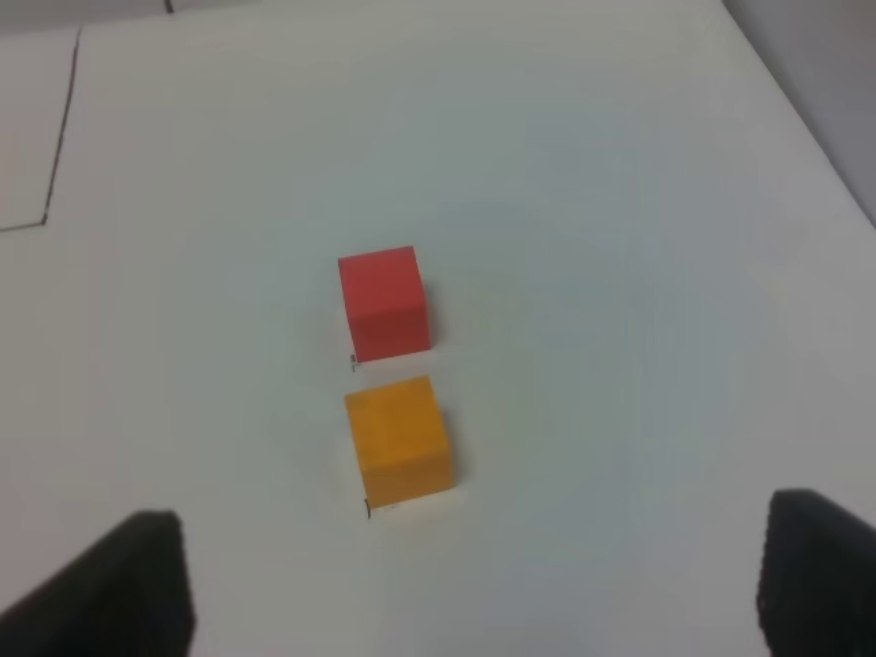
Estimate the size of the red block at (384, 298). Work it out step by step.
Physical span ≈ 5.6 cm
Edge pixels: (376, 252), (395, 355)
Span in the image = √((395 - 376)² + (355 - 252)²) = 105 px
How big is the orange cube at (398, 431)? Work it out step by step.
Physical span ≈ 5.5 cm
Edge pixels: (387, 386), (415, 498)
Span in the image = √((415 - 387)² + (498 - 386)²) = 115 px
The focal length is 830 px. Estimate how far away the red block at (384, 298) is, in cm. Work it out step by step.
Depth = focal length · physical span / span in the image = 830 · 5.6 / 105 = 44.3 cm
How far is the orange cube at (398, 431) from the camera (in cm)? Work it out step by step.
Depth = focal length · physical span / span in the image = 830 · 5.5 / 115 = 39.7 cm
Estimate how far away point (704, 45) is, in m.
0.630
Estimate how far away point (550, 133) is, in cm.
57.1
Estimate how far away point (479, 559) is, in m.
0.379
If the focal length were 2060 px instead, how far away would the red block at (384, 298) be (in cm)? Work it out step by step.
Depth = focal length · physical span / span in the image = 2060 · 5.6 / 105 = 109.9 cm
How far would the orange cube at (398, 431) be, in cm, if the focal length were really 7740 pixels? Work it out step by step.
Depth = focal length · physical span / span in the image = 7740 · 5.5 / 115 = 370.2 cm
